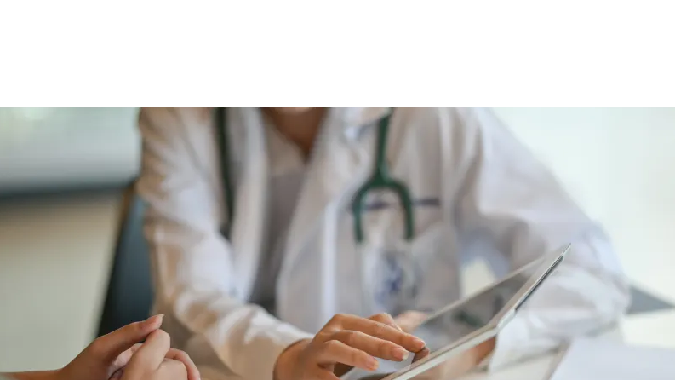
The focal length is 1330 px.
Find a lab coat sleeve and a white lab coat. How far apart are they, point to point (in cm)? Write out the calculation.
Lab coat sleeve: at (201, 258), depth ≈ 147.4 cm
White lab coat: at (328, 250), depth ≈ 153.9 cm
Gap across the image ≈ 14.0 cm
Depth gap = 153.9 − 147.4 = 6.5 cm
Distance = √(gap across the image² + depth gap²) = √(14.0² + 6.5²) = 15.4 cm
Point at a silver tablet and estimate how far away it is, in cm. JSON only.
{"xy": [441, 337], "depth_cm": 122.8}
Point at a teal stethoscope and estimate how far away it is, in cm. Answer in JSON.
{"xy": [377, 182], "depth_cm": 154.6}
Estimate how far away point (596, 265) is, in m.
1.482
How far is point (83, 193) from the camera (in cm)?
148.3
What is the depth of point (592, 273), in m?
1.481
